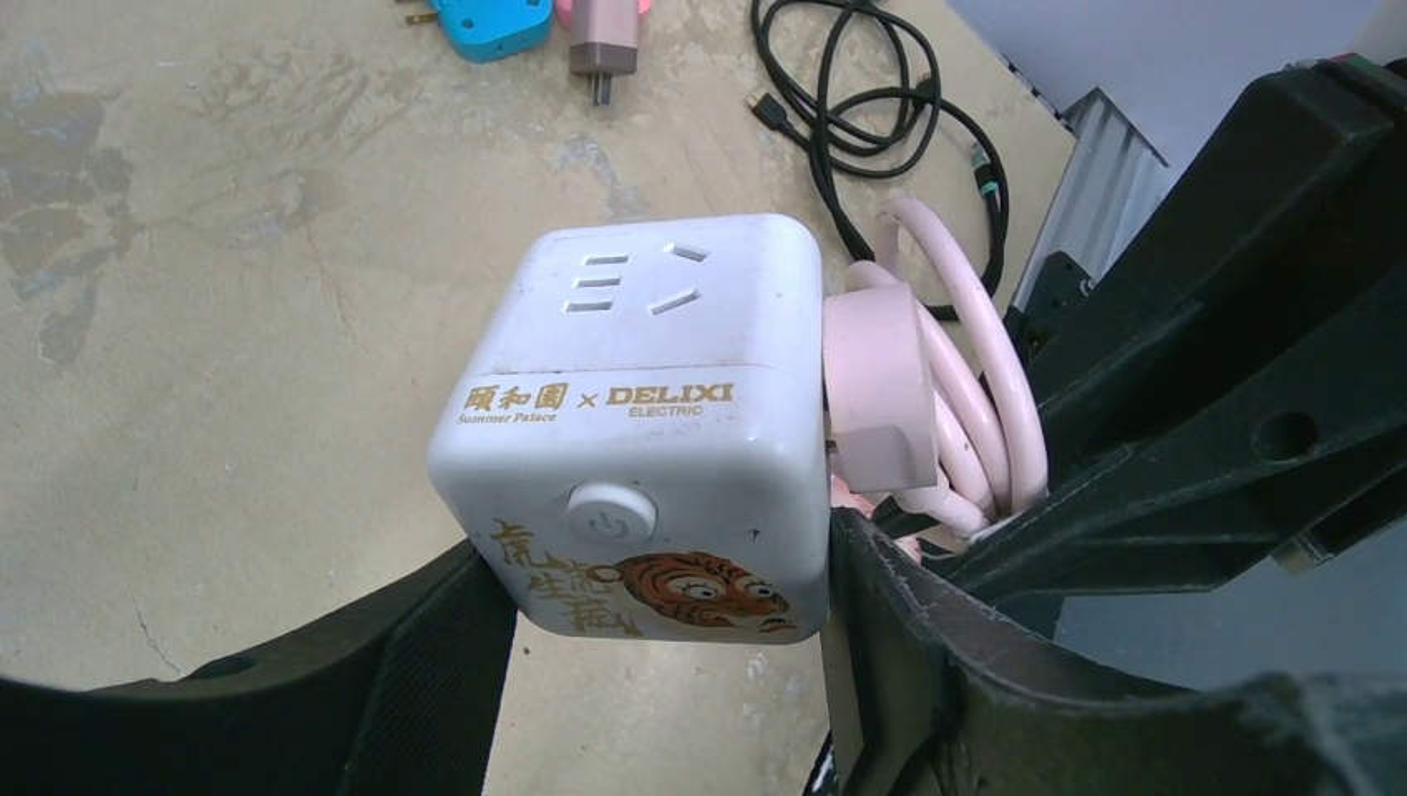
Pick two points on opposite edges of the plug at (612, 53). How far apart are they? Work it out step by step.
Actual size ≈ 3.6 cm
Opposite edges: (569, 53), (636, 53)
Size in the image = 636 − 569 = 67 px
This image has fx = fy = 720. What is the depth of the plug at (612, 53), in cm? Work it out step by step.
Distance from the camera = focal length × actual size ÷ size in the image = 720 × 3.6 ÷ 67 = 38.7 cm
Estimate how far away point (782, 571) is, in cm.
10.6
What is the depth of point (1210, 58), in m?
0.563
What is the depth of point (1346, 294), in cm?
12.6
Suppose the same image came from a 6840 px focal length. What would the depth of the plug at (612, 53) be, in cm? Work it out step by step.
Distance from the camera = focal length × actual size ÷ size in the image = 6840 × 3.6 ÷ 67 = 367.5 cm
